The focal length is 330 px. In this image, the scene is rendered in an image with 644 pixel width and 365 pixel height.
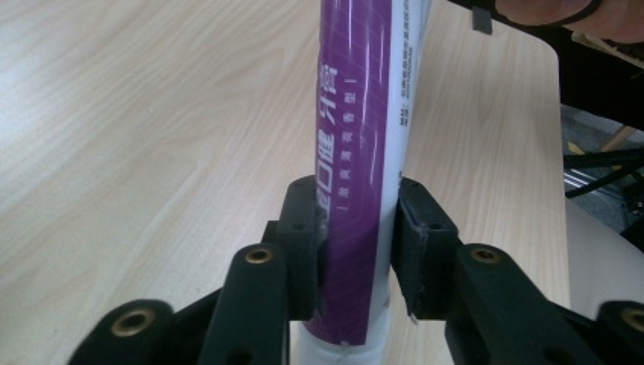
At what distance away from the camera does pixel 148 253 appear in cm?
16.2

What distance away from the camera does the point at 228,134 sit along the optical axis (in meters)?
0.21

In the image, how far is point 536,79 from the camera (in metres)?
0.32

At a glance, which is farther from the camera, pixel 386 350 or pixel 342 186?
pixel 386 350

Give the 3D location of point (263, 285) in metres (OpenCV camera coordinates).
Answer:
(-0.011, 0.019, 0.062)

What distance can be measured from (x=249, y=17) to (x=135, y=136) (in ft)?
0.50

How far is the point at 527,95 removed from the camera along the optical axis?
0.30m

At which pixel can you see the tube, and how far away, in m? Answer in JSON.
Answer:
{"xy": [365, 137], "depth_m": 0.076}

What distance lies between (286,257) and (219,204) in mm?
122

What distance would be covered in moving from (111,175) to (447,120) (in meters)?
0.23

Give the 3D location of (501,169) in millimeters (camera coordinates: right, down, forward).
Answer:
(133, -10, 243)

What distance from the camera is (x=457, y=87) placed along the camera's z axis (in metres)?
0.29

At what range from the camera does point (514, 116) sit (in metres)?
0.28

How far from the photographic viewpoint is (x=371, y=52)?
6.9cm

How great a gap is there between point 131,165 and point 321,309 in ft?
0.50

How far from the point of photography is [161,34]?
0.25 m

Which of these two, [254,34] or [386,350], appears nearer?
[386,350]

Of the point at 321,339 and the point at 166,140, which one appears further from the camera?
the point at 166,140
